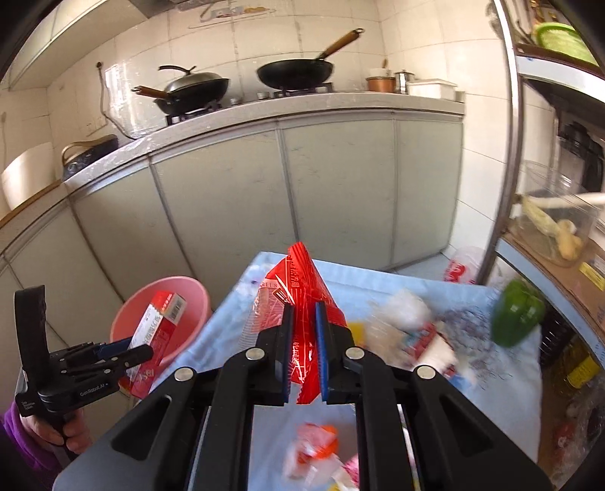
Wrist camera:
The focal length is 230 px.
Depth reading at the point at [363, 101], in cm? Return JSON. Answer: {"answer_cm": 59.2}
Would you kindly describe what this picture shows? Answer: A black gripper holds a shiny red packet above a light blue cloth strewn with packaging, in a kitchen with pans on a stove and shelves to the right, while a person's hand holds another black device at the left.
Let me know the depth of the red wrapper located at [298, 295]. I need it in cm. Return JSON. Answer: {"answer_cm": 12.4}
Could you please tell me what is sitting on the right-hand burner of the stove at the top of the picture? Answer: It is a dark pan with a long brown handle.
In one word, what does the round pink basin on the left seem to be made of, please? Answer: Plastic
